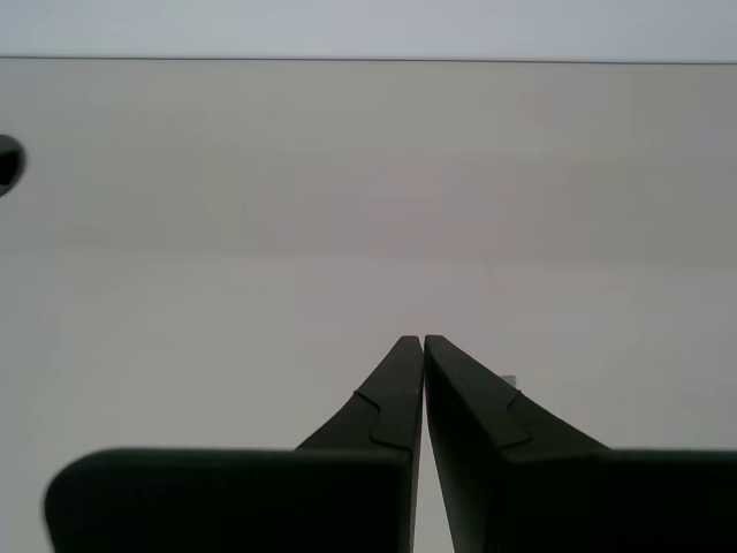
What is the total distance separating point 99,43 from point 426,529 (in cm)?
48.6

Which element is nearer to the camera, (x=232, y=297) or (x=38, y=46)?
(x=232, y=297)

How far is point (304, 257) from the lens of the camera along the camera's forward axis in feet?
1.067

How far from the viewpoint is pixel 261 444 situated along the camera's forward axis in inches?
11.02

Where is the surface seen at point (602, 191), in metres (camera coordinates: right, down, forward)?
(0.167, -0.066, 0.332)

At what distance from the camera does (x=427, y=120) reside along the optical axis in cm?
36.7

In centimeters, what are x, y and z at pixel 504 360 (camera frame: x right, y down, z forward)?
(8.2, 5.1, 29.0)

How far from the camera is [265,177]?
35.2cm

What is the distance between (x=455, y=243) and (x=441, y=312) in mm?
53

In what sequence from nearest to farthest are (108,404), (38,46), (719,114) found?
(108,404) → (719,114) → (38,46)

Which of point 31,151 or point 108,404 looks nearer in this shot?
point 108,404

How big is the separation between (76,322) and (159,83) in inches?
8.32

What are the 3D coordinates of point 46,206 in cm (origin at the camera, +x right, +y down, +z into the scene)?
(-25.3, -5.6, 34.1)

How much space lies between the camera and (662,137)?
34.7 cm

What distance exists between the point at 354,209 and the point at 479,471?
0.945 ft

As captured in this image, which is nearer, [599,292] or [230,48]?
[599,292]

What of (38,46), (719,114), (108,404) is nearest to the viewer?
(108,404)

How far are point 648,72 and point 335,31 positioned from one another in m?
0.264

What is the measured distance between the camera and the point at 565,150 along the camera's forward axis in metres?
0.349

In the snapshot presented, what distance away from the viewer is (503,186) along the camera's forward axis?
0.340 m

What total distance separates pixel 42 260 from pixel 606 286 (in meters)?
0.402

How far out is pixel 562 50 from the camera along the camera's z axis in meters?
0.377

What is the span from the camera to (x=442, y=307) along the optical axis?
30.6cm
